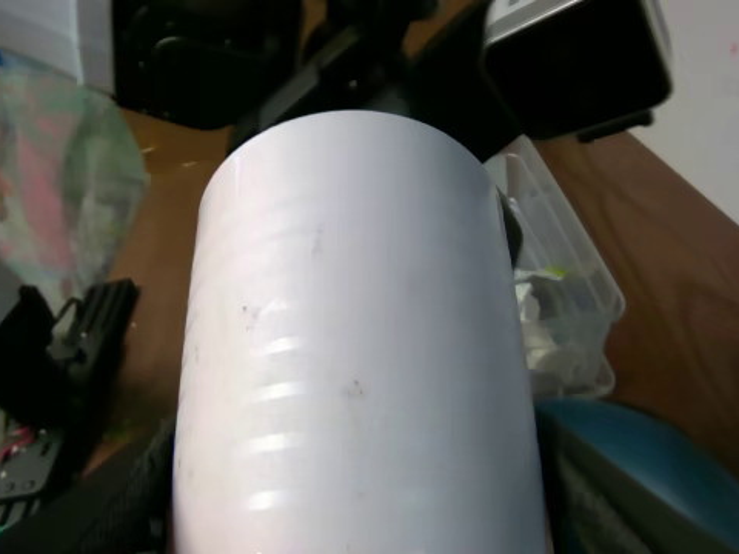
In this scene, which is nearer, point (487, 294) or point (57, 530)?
point (57, 530)

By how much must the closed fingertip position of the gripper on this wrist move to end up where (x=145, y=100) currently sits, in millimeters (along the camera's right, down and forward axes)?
(-96, -114, 123)

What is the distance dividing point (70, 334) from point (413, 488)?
2.104 ft

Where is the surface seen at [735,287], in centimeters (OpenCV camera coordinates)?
(36.7, 1.0, 51.8)

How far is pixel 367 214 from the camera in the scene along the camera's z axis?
8.8 centimetres

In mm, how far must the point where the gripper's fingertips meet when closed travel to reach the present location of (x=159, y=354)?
539

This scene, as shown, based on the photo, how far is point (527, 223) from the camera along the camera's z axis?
0.628 meters

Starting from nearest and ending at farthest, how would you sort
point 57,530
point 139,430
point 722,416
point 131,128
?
point 57,530
point 722,416
point 139,430
point 131,128

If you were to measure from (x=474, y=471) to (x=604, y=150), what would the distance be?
77.8 cm

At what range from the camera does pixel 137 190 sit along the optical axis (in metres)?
0.994

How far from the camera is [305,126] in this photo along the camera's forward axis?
0.095 m

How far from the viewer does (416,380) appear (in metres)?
0.078

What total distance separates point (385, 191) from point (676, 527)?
0.210ft

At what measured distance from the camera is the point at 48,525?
0.064 metres

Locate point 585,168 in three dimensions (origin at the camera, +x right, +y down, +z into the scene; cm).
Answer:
(30.4, -15.3, 71.8)

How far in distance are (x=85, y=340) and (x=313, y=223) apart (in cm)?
59.4

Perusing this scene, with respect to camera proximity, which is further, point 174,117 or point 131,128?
point 131,128

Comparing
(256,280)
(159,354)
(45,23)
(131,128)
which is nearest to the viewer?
(256,280)

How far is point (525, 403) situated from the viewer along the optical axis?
9.2cm

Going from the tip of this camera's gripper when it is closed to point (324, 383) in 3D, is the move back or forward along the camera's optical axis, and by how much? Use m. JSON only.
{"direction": "back", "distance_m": 0.020}

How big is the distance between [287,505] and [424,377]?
0.027 metres

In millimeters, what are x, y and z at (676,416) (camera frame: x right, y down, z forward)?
(254, 115, 424)

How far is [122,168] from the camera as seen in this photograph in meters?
0.963

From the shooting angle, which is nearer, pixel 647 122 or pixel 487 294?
pixel 487 294

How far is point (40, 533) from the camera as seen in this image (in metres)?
0.062

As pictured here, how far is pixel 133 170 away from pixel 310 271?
1.021 meters

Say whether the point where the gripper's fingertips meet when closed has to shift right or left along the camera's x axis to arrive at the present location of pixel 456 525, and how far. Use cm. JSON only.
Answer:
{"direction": "right", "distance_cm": 1.8}
